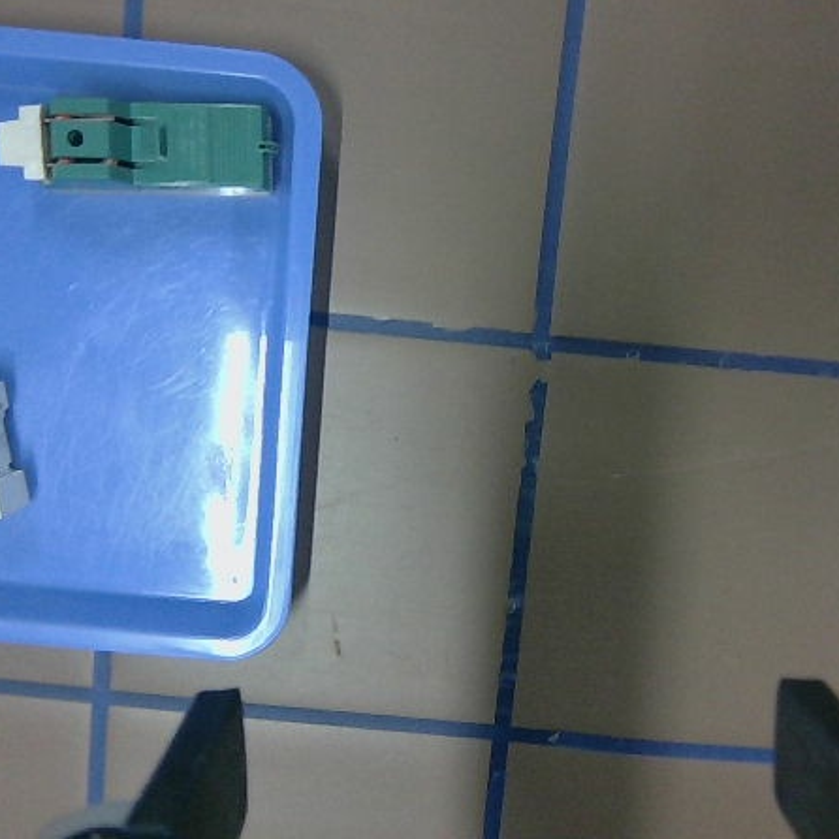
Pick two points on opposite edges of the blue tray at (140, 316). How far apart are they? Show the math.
True size ~ 33.0 cm
Opposite edges: (38, 641), (79, 37)
Size in the image = sqrt((79 - 38)**2 + (641 - 37)**2) = 605 px
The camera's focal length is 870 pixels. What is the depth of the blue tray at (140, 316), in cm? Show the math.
Distance from the camera = focal length * true size / size in the image = 870 * 33.0 / 605 = 47.5 cm
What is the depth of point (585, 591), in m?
0.514
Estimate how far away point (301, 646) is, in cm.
51.7
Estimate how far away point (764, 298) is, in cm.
49.5
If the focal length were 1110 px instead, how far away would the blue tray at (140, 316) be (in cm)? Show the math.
Distance from the camera = focal length * true size / size in the image = 1110 * 33.0 / 605 = 60.5 cm
